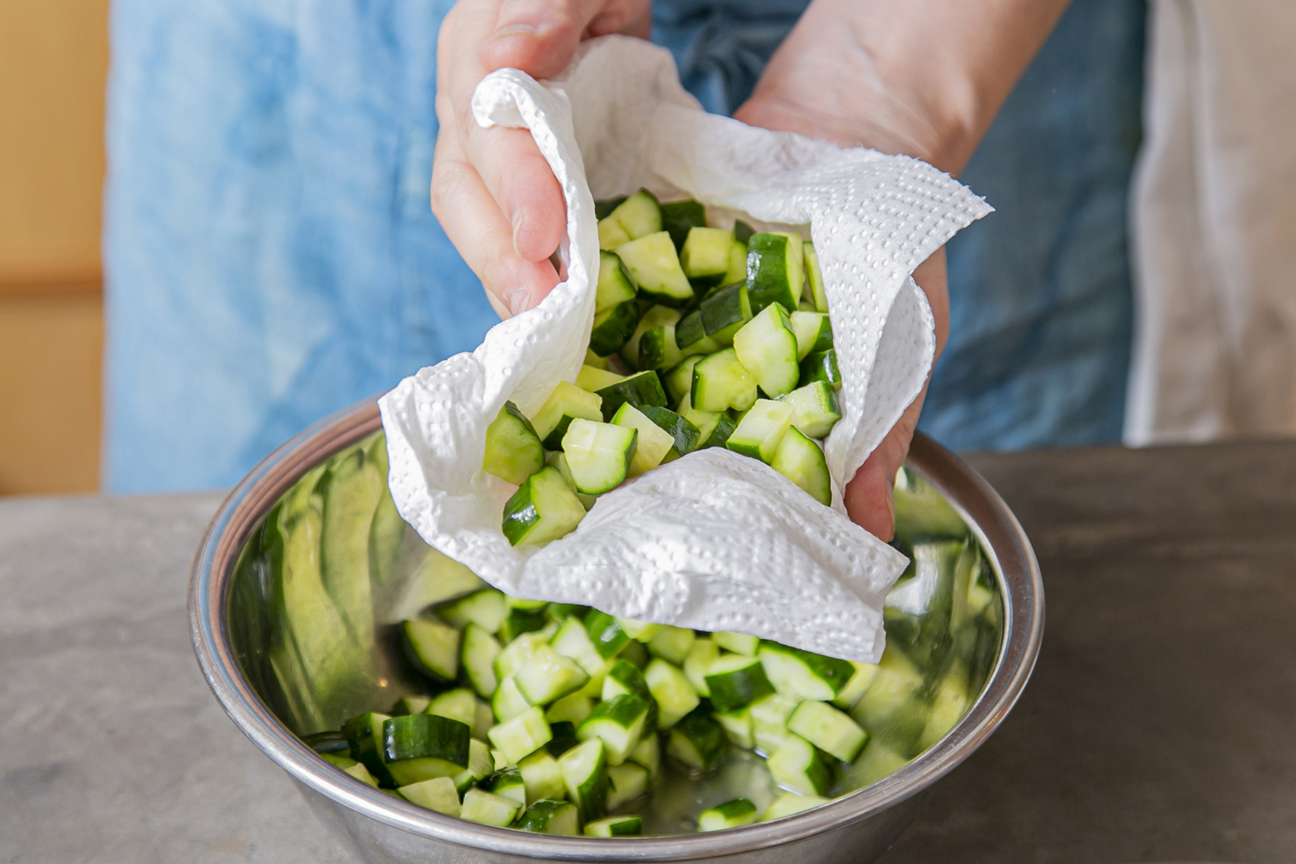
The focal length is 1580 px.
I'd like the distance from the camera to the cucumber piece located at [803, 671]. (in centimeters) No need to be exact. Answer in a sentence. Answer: The depth is 48 cm.
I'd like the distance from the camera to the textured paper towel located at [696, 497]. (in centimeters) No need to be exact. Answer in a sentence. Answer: The depth is 43 cm.
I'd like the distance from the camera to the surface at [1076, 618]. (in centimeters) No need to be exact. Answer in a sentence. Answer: The depth is 55 cm.
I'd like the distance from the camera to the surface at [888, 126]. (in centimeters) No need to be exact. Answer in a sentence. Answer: The depth is 56 cm.
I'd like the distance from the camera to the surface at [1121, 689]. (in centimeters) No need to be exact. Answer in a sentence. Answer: The depth is 52 cm.
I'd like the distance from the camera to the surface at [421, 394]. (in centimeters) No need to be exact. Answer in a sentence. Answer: The depth is 43 cm.
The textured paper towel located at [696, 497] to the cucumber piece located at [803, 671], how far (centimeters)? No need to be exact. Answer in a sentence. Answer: It comes to 8 cm.
